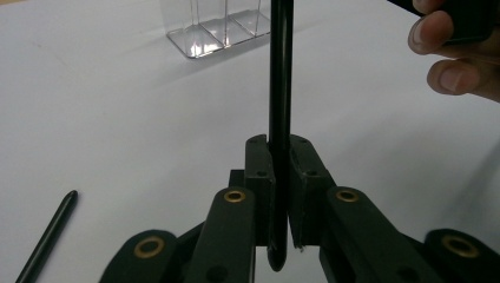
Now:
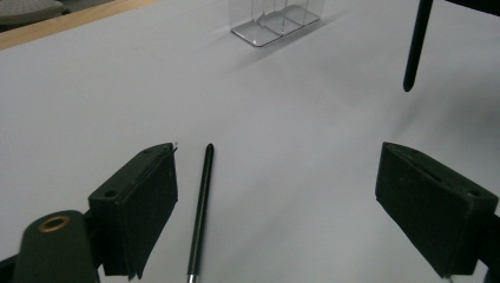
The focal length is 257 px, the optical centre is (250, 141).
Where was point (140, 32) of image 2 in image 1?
[58, 25]
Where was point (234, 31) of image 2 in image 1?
[169, 35]
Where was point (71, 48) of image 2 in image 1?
out of view
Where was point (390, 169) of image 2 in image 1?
on the gripper
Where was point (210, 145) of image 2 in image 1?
[72, 193]
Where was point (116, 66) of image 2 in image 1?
[4, 66]
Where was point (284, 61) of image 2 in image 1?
[219, 79]
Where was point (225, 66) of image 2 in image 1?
[144, 79]
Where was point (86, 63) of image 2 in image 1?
out of view
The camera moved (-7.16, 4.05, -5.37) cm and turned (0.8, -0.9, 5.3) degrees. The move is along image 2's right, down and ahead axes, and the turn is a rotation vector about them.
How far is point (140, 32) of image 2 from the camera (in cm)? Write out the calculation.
Match in image 1: (58, 25)
Lens distortion: small
With the camera's turn undone = (58, 25) rotated by (-0.8, 0.9, -5.3) degrees = (56, 48)
Parallax in x = 56 - 140 = -84 px
Pixels from centre = 56 - 250 = -194 px
Depth = (focal length * move right - pixels from centre * move ahead) / parallax = (257 * (-7.16) - (-194) * (-5.37)) / (-84) = (-1840.12 - 1041.78) / (-84) = -2881.9 / (-84) = 34.3 cm
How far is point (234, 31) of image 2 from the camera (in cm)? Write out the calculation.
Match in image 1: (169, 35)
Lens distortion: small
With the camera's turn undone = (169, 35) rotated by (-0.8, 0.9, -5.3) degrees = (165, 47)
Parallax in x = 165 - 234 = -69 px
Pixels from centre = 165 - 250 = -85 px
Depth = (focal length * move right - pixels from centre * move ahead) / parallax = (257 * (-7.16) - (-85) * (-5.37)) / (-69) = (-1840.12 - 456.45) / (-69) = -2296.57 / (-69) = 33.3 cm
